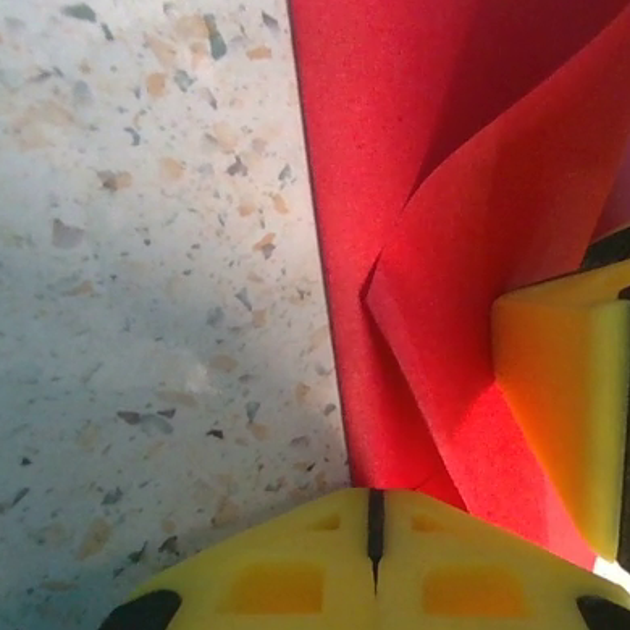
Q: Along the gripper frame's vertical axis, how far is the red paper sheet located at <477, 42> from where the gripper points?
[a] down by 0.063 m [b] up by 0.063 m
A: b
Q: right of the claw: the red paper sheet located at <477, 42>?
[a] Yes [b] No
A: a
